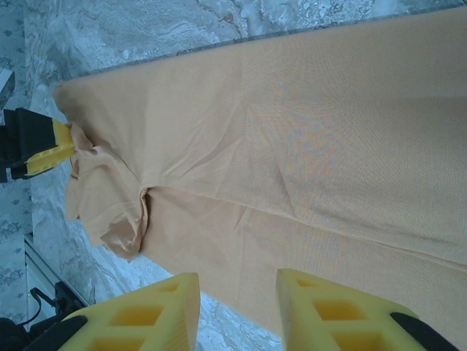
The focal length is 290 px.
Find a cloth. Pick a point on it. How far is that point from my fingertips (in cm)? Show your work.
Where the fingertips would meet: at (237, 283), depth ≈ 9.3 cm
Cloth: at (292, 147), depth ≈ 19.3 cm
Ahead = object depth - fingertip depth = 19.3 - 9.3 = 10.0 cm
Right of the fingertips ≈ 3.9 cm
Down from the fingertips ≈ -5.5 cm
Straight-line distance = sqrt(ahead^2 + right^2 + down^2) = sqrt(10.0^2 + 3.9^2 + (-5.5)^2) = 12.1 cm
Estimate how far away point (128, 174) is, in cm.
32.7
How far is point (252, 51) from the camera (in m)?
0.207
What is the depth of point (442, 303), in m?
0.146
